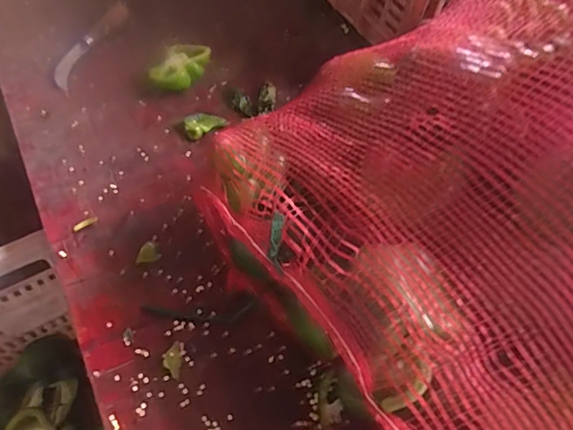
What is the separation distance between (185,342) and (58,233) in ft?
0.640

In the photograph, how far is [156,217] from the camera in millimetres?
520

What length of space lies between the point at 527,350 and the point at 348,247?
116 mm

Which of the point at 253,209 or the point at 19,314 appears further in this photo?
the point at 19,314

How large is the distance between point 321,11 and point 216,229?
1.691ft

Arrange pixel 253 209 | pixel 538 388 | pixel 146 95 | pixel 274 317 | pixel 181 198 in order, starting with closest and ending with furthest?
1. pixel 538 388
2. pixel 253 209
3. pixel 274 317
4. pixel 181 198
5. pixel 146 95

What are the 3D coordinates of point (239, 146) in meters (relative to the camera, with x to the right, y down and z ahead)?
(-0.041, -0.058, 0.401)

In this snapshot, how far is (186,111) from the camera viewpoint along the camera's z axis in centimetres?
62.9

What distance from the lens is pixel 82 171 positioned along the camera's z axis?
55.6 centimetres

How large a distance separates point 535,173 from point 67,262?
1.385ft

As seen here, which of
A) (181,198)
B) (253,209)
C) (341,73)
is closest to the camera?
(253,209)

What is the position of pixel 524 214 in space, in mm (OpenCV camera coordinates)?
(133, 0, 295)

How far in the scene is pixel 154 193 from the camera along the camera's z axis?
0.540m

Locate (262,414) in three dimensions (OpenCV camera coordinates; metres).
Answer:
(-0.022, 0.173, 0.415)

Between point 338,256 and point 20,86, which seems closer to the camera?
point 338,256

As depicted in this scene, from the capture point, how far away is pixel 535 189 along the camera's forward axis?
0.293 metres

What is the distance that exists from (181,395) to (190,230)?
176mm

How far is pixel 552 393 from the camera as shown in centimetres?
30.0

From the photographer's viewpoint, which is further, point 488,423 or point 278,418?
point 278,418

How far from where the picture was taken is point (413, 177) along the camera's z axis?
0.324 m

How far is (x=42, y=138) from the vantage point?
59.5 centimetres

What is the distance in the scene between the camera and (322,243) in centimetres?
34.1

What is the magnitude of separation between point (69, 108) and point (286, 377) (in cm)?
46.7
